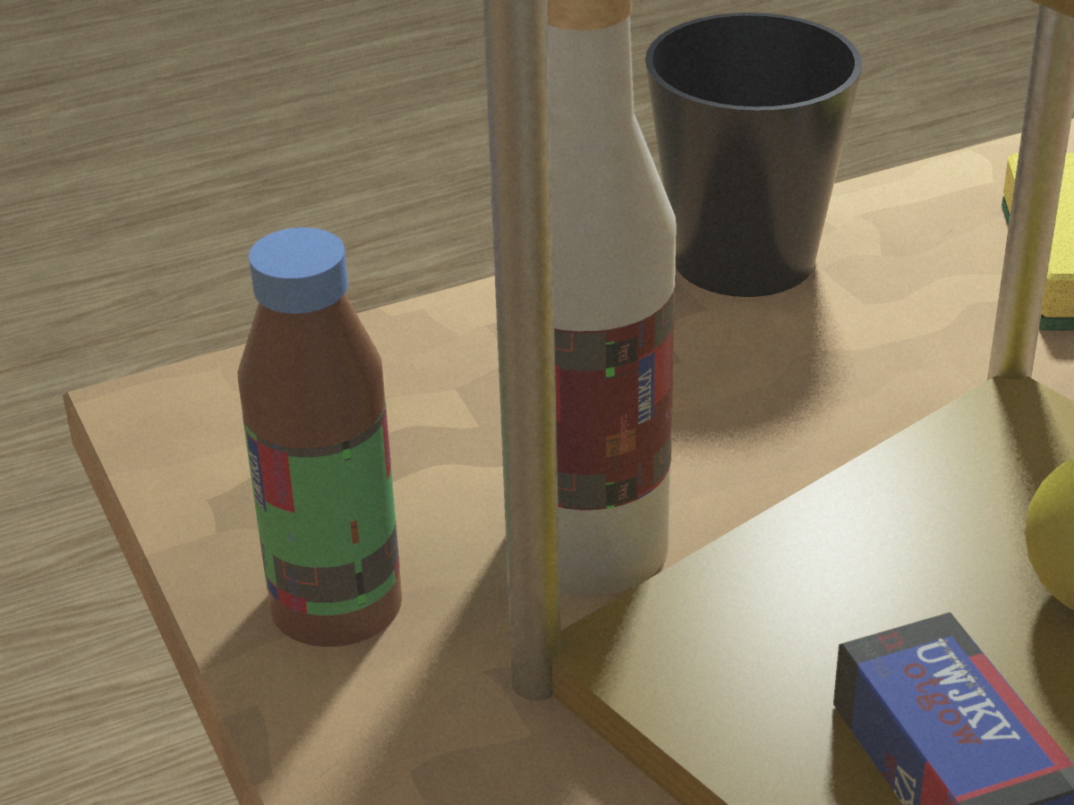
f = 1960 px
(1) What is the direct line distance between the bottle at (x=608, y=308) and the cup at (x=750, y=156)?
Solution: 19.8 centimeters.
(2) Is the bottle at (x=608, y=308) farther from the camera than the cup at (x=750, y=156), or is it the other way around?
Solution: The cup.
(3) What's the distance from my viewpoint to the surface at (x=671, y=489)?
Solution: 75.1 centimeters.
(4) Judging from the image, how far is the surface at (x=355, y=99) from the surface at (x=63, y=276)?
Solution: 46.8 centimeters.
(5) What's the camera's distance to the surface at (x=355, y=99)?
Solution: 233.4 centimeters.
(6) Measure how much further back the surface at (x=742, y=614) is relative to the surface at (x=500, y=212).
Solution: 11.7 centimeters.
